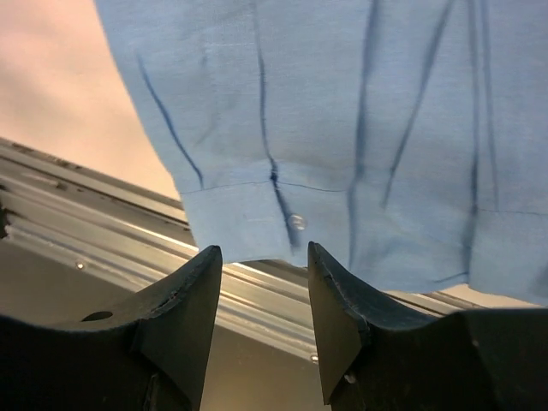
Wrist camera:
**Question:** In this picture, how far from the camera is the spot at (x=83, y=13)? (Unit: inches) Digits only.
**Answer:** 7.4

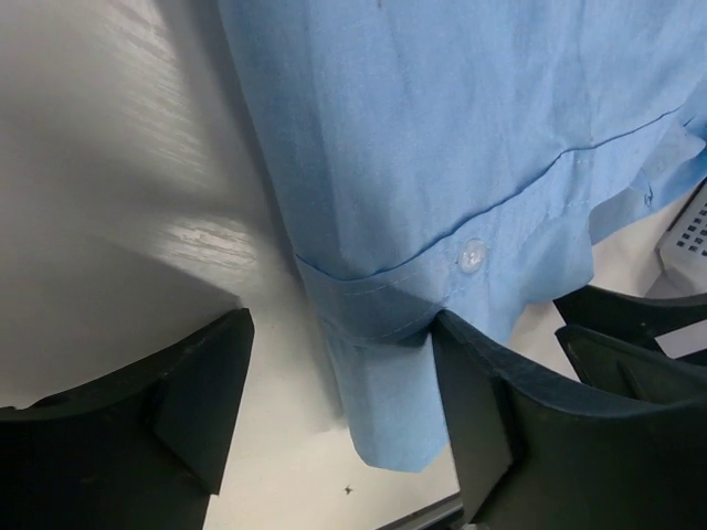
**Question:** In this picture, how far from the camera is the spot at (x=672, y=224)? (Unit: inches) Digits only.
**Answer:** 20.7

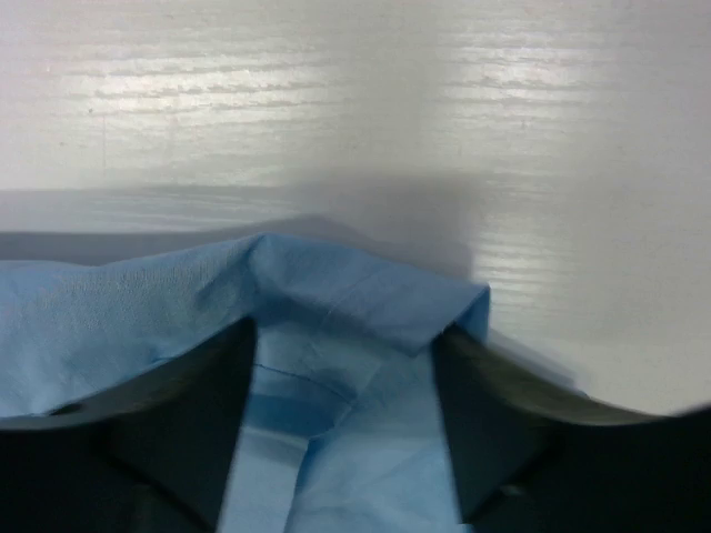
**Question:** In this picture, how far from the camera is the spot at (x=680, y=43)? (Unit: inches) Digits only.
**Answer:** 4.8

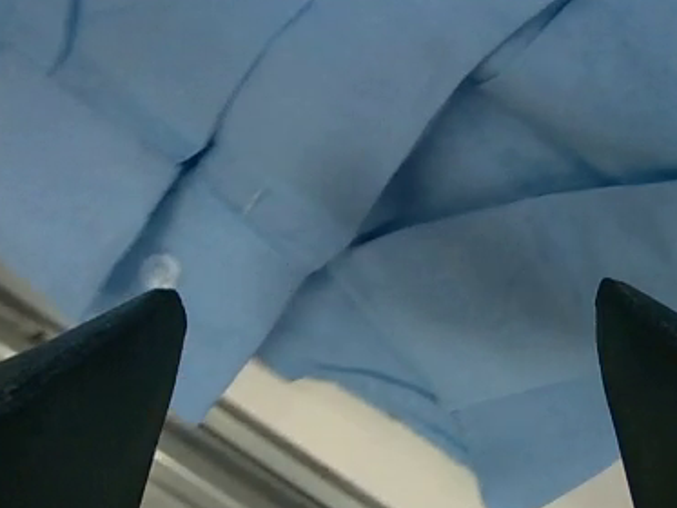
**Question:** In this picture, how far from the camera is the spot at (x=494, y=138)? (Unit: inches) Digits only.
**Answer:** 7.2

